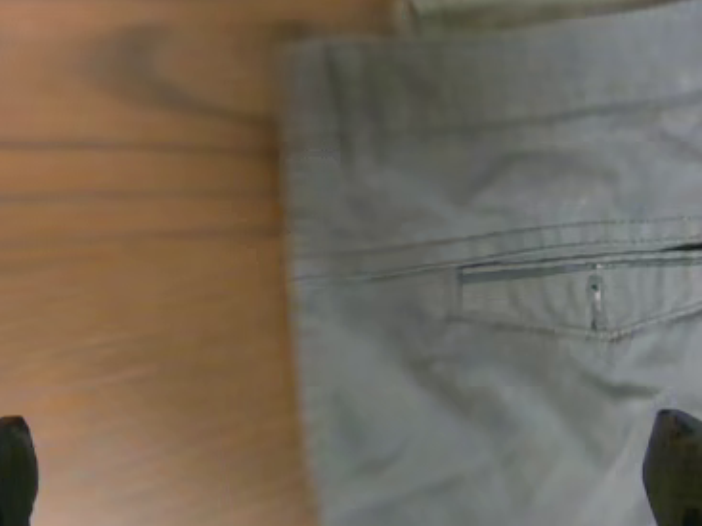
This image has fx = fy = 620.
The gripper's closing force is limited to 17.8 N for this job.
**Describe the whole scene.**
A grey garment with a stitched pocket lies on a brown surface with a wood grain. Dark gripper tips show at the lower left and lower right edges, and the picture is somewhat blurry.

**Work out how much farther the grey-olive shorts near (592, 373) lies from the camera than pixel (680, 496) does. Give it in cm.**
Around 16.6 cm, I think.

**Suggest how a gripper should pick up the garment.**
Pinch a fold of the cloth gently but firmly and lift it slowly so it doesn't slip or snag.

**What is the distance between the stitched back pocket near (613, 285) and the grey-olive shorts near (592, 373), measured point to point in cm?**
About 3.7 cm.

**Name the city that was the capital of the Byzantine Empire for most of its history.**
Constantinople was the capital of the Byzantine Empire for most of its history.

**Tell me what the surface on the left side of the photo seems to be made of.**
It seems to be made of wood, or something with a wood-grain finish.

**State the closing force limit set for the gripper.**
The closing force limit is 17.8 N.

